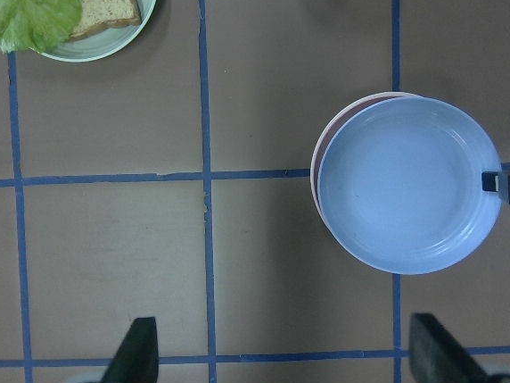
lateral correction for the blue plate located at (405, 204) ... Right
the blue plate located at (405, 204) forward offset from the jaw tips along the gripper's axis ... 0.326 m
